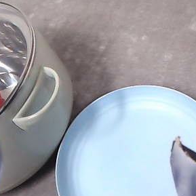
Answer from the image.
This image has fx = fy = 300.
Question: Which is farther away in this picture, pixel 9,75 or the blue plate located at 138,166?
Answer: pixel 9,75

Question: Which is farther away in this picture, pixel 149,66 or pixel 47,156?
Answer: pixel 149,66

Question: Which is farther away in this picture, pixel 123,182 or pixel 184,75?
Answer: pixel 184,75

